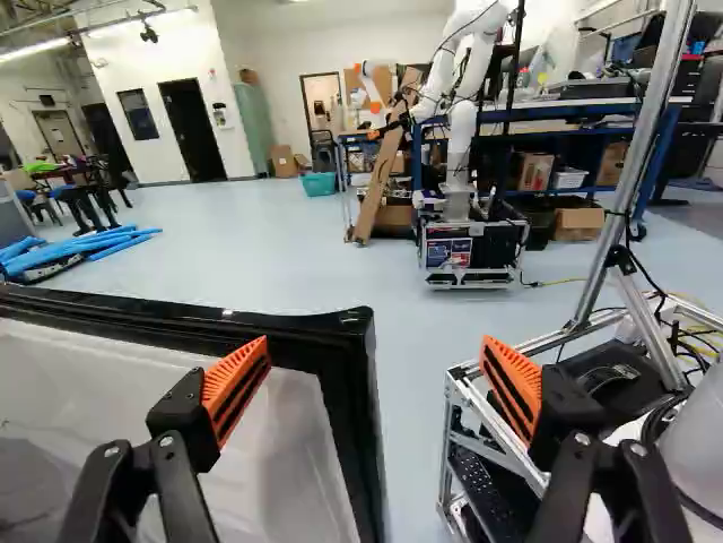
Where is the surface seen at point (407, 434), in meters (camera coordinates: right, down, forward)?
(0.118, 0.517, 0.912)

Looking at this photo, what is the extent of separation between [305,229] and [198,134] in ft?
16.47

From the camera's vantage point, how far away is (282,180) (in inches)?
233.18

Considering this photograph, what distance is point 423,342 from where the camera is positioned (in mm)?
1308

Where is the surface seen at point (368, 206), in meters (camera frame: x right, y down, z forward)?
(-0.029, -0.637, 2.262)

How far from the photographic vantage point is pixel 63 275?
2.27m

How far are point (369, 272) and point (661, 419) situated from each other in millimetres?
1730

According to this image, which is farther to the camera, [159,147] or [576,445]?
[159,147]

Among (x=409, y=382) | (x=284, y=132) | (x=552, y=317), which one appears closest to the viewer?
(x=409, y=382)

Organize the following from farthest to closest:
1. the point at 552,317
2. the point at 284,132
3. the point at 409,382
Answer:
the point at 284,132, the point at 552,317, the point at 409,382

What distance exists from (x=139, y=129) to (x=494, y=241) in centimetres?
791.2

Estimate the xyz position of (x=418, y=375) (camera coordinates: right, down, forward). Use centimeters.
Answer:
(19.6, 39.2, 114.1)

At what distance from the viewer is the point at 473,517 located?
622 mm

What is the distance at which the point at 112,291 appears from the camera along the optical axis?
1962 mm

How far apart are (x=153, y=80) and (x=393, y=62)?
16.648ft

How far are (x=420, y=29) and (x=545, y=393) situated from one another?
7711 mm

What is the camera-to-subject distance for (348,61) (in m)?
5.96

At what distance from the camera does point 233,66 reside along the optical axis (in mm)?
5465

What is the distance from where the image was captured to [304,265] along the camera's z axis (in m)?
2.15

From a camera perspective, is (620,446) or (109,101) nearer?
(620,446)

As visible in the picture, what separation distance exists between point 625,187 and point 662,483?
1.452 ft

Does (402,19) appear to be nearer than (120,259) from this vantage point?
No

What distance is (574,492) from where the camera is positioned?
85 millimetres
